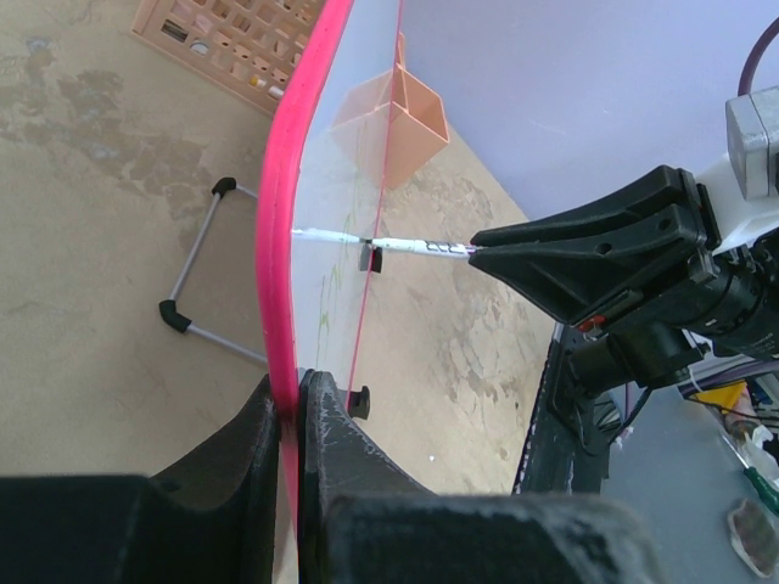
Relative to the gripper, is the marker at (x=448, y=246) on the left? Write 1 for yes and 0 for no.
0

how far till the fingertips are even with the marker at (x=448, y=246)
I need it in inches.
around 7.4 inches

